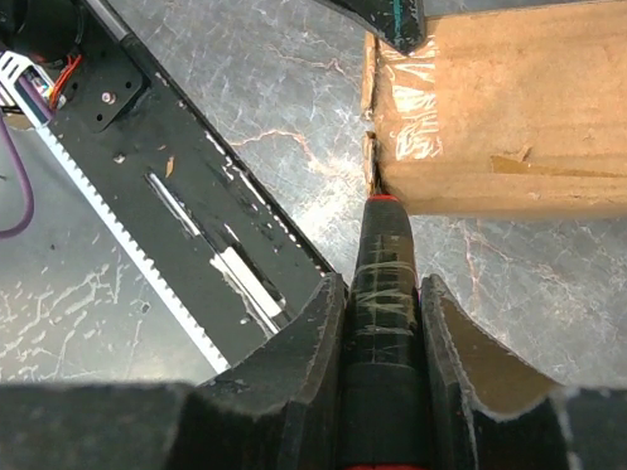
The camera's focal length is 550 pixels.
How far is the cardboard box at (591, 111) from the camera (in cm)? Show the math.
Real span ≈ 8.1 cm
Edge pixels: (585, 3), (598, 214)
Span in the image = √((598 - 585)² + (214 - 3)²) = 211 px
Distance = focal length × real span / span in the image = 550 × 8.1 / 211 = 21.1 cm
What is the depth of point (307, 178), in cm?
43.9
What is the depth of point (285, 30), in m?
0.44
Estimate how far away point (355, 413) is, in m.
0.10
